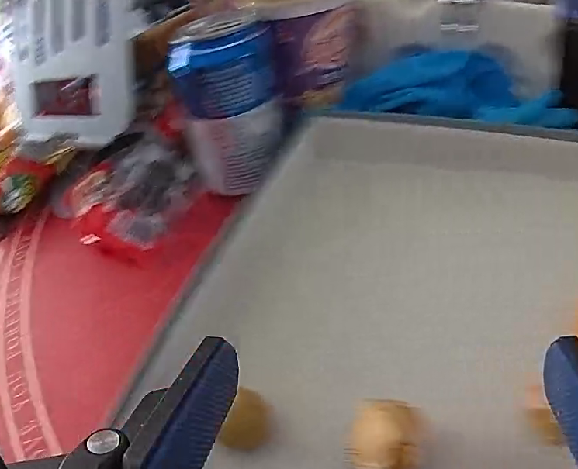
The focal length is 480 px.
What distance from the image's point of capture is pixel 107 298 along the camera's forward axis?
276mm

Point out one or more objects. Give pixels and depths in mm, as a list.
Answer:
- kiwi (244,419): 179 mm
- tray (441,186): 285 mm

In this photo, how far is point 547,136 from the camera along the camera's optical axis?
0.847 ft

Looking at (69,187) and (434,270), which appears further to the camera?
(69,187)

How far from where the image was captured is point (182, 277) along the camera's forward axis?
0.277 m

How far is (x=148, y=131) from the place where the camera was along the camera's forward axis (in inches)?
13.46

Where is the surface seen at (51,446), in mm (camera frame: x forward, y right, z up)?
(204, -125, -104)

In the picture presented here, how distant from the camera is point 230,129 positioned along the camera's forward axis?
0.935ft

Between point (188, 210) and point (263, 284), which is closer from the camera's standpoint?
point (263, 284)

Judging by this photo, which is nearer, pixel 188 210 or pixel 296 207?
pixel 296 207

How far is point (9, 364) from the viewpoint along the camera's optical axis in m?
0.249

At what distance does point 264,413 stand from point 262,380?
25 mm

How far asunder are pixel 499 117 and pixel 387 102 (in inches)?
2.99

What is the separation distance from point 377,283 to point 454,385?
69 millimetres

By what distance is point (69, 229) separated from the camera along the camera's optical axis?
0.338m

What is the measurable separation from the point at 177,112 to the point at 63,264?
0.469ft

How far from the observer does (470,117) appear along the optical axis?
29.7 cm

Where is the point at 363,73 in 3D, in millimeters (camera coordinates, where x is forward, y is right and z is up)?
(350, 54, 124)
